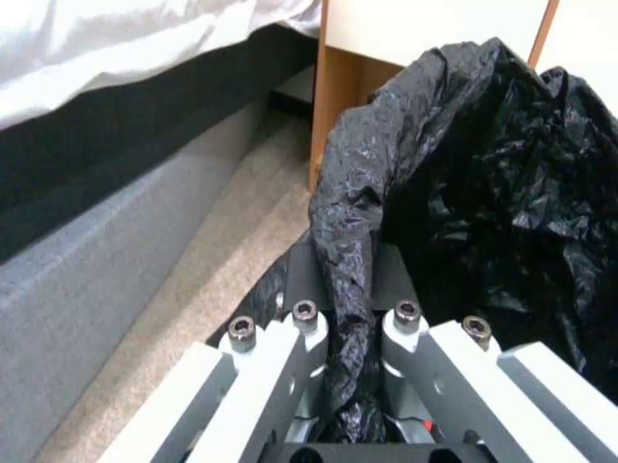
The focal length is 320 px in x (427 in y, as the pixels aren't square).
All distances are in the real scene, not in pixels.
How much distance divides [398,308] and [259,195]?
70.8 centimetres

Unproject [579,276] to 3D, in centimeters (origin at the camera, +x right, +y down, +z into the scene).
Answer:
(15.9, 1.8, 18.5)

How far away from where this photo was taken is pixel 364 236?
0.351ft

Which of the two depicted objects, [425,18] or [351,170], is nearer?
[351,170]

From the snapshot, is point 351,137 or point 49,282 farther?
point 49,282

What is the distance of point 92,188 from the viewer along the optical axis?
1.244ft

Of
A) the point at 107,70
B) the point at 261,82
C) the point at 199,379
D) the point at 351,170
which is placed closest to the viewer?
the point at 199,379

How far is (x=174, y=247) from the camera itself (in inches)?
22.57

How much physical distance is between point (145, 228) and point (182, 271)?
0.132 metres

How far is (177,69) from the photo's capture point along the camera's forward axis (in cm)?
42.7

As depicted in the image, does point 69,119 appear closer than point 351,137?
No

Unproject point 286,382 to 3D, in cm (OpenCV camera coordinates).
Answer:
(-0.6, 2.8, 8.0)

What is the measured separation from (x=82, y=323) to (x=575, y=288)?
0.501m

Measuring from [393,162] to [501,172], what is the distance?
9.0cm

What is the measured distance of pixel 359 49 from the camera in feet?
2.043

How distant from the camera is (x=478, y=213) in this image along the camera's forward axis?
0.621 ft

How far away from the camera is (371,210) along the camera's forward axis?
0.372 feet

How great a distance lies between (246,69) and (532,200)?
1.703ft

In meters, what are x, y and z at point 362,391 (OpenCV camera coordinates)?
(0.015, 0.034, 0.091)

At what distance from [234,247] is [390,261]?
567 millimetres

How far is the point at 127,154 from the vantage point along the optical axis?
40.7cm

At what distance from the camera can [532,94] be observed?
0.160 m

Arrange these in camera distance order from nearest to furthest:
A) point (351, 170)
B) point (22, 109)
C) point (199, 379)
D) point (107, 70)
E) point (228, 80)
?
1. point (199, 379)
2. point (351, 170)
3. point (22, 109)
4. point (107, 70)
5. point (228, 80)
